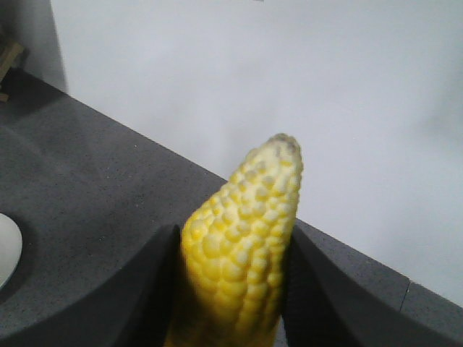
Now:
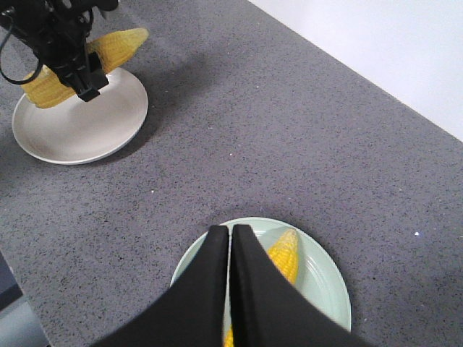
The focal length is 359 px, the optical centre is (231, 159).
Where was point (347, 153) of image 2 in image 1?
hidden
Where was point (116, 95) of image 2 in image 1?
out of view
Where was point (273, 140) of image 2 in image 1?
hidden
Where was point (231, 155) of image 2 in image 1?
hidden
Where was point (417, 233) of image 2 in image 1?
hidden
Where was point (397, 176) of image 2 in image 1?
hidden
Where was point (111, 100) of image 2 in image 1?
out of view
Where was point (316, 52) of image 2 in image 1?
[188, 166]
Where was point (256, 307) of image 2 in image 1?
on the gripper
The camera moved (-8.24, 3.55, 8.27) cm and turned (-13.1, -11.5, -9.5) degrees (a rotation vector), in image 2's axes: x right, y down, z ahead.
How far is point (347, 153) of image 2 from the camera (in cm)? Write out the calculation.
In image 1: hidden, so can't triangulate
Depth ≈ 53.4 cm
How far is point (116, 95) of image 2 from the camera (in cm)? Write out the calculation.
In image 1: out of view, so can't triangulate
Depth ≈ 57.9 cm
